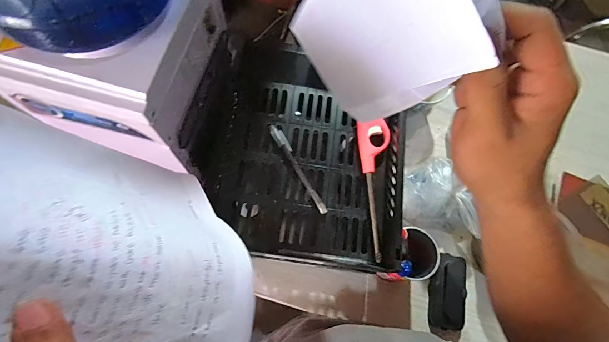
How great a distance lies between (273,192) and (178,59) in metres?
0.28

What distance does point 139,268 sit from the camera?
206mm

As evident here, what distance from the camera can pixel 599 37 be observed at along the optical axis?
1.32m

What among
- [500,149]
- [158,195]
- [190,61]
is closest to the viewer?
[500,149]

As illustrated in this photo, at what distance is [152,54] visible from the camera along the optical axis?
0.54 meters

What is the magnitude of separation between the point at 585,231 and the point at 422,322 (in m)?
0.31

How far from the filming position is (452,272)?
510 millimetres

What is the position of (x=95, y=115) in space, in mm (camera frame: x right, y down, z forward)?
(-334, -88, 523)

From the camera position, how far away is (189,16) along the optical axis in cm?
53.1

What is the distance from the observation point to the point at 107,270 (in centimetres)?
18.8

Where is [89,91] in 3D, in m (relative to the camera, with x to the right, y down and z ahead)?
(-0.313, -0.116, 0.476)

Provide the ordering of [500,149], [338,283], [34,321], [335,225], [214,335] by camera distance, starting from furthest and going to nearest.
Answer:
[338,283] > [335,225] > [214,335] > [500,149] > [34,321]

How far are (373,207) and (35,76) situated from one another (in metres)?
0.52

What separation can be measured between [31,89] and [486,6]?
0.59 meters

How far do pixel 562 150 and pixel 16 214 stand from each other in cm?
78.2

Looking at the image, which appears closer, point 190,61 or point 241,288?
point 241,288

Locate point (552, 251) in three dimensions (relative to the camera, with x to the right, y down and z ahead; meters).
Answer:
(0.189, 0.062, 0.256)

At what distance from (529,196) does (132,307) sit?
26.5 centimetres

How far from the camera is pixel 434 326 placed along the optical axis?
1.644 ft

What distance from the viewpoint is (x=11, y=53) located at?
0.47 m

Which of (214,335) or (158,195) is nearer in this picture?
(214,335)

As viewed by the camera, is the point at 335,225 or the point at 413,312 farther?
the point at 413,312

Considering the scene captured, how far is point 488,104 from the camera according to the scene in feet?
0.64
